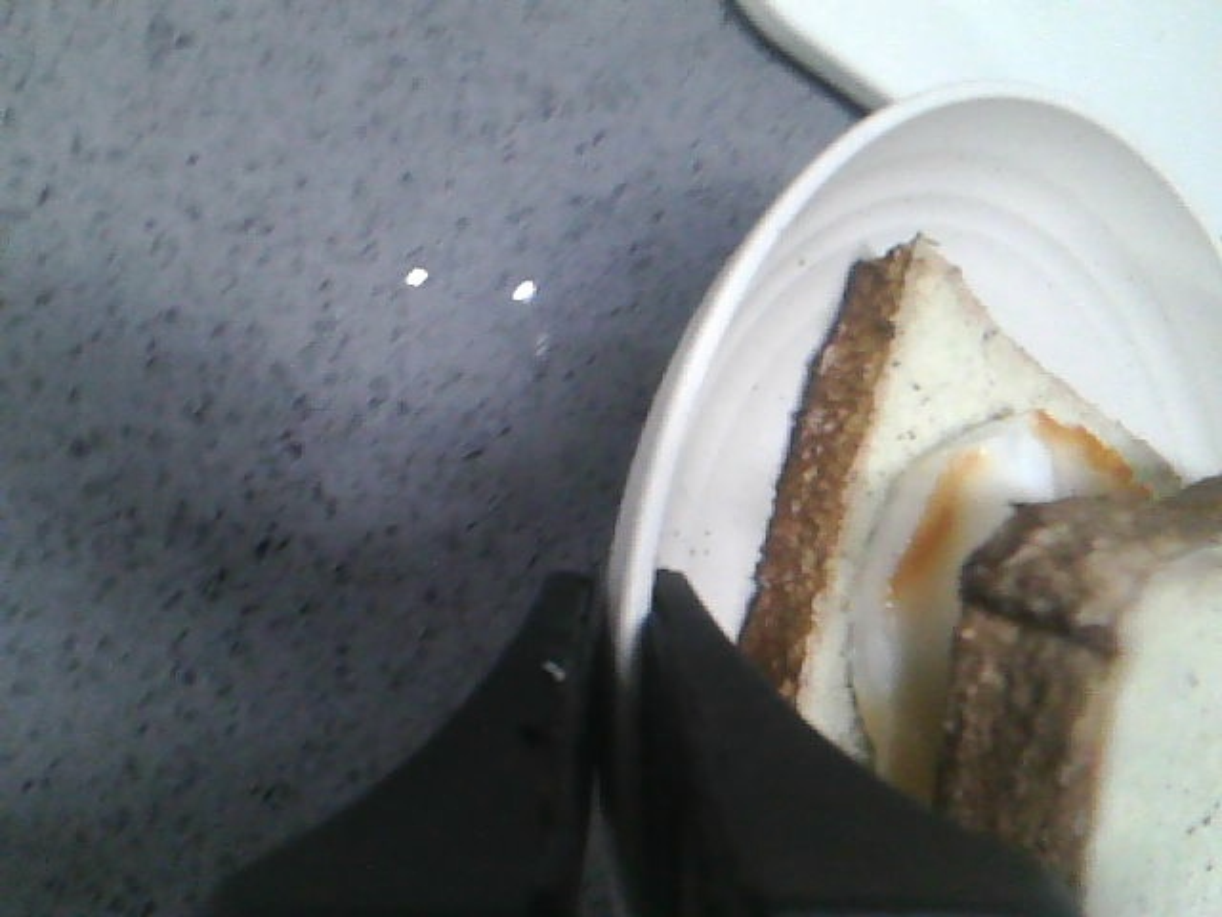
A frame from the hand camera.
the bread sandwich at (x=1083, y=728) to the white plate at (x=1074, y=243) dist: 10.8 centimetres
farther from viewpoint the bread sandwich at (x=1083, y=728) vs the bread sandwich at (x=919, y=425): The bread sandwich at (x=919, y=425)
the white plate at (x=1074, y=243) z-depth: 20.0 centimetres
